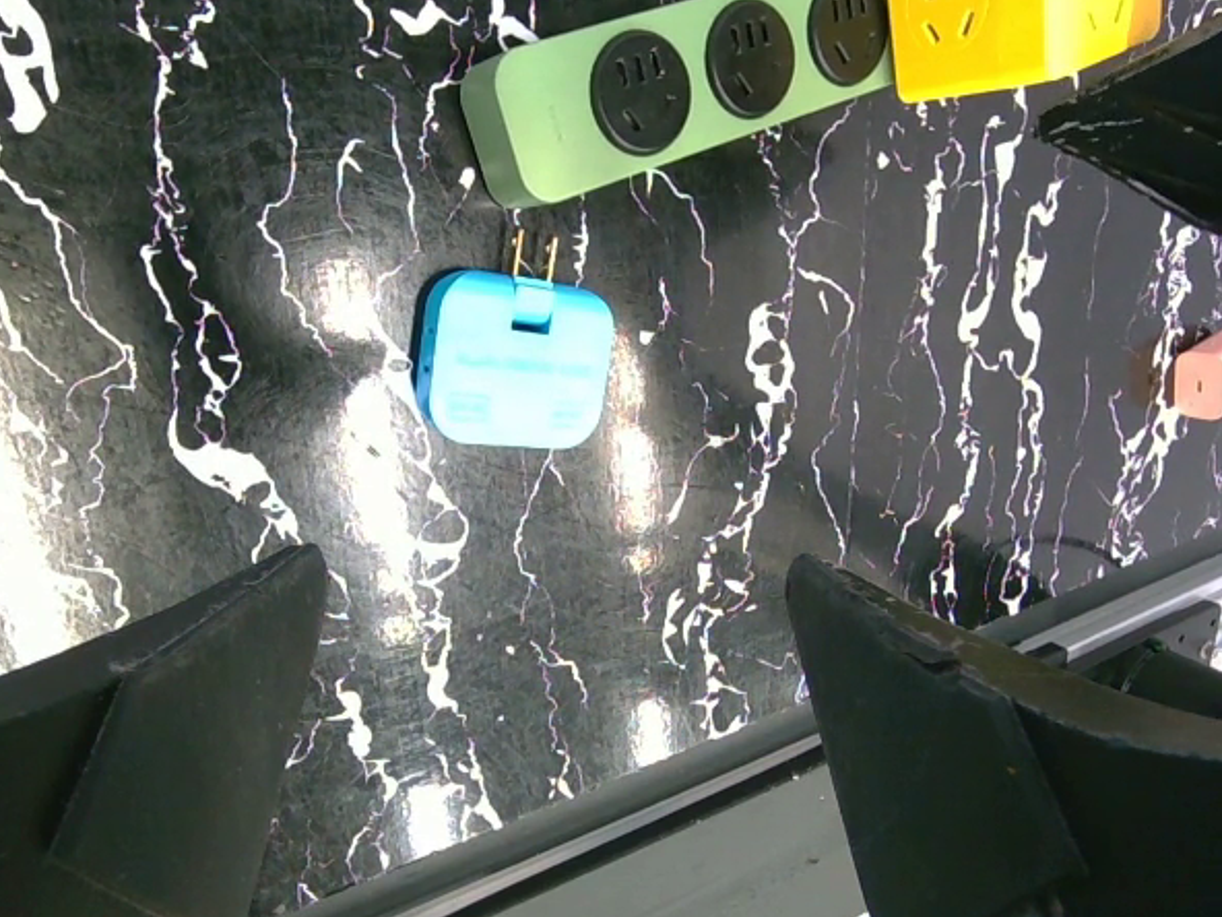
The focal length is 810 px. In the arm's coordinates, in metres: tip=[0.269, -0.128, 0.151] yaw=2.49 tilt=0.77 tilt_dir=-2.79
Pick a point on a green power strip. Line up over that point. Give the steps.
Green power strip: pixel (581, 110)
Going straight down, the gripper lands at: (367, 435)
Gap right in the image ~ 0.061 m
Gap up in the image ~ 0.103 m
Image right, in the arm's axes = (cos(yaw), sin(yaw)) = (cos(2.49), sin(2.49)) = (-0.795, 0.606)
Image up, in the arm's axes = (-sin(yaw), cos(yaw)) = (-0.606, -0.795)
Move = gap right * image right + gap up * image up = 0.061 * (-0.795, 0.606) + 0.103 * (-0.606, -0.795) = (-0.111, -0.045) m
Goal = tip + move = (0.269, -0.128) + (-0.111, -0.045) = (0.158, -0.173) m
Distance to move = sqrt((-0.111)**2 + (-0.045)**2) = 0.120 m
Lined up before moving (within 0.02 m)? 0.120 >= 0.02, so no
